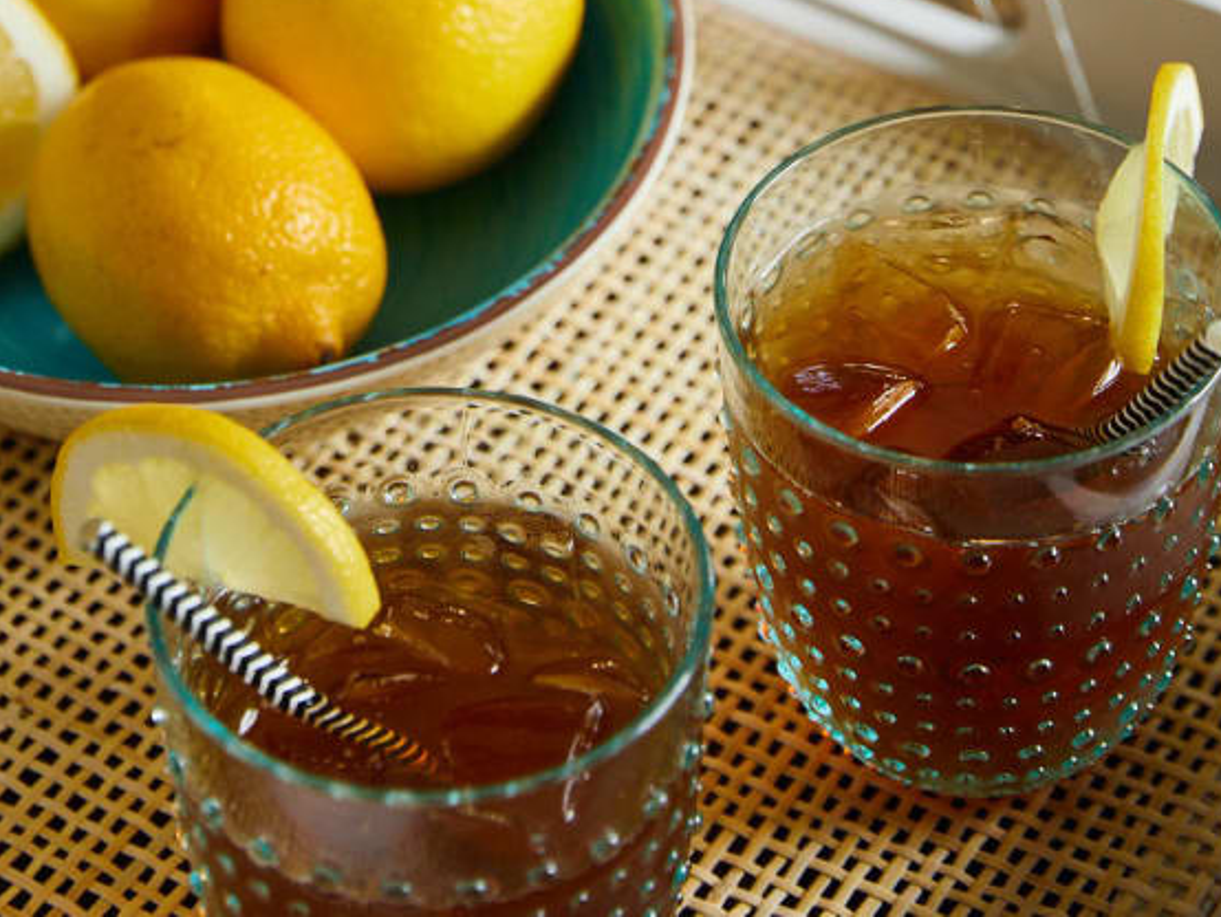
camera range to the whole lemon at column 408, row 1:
0.599 metres.
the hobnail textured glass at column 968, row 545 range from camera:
0.478 metres.
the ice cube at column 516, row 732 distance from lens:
0.482 metres.
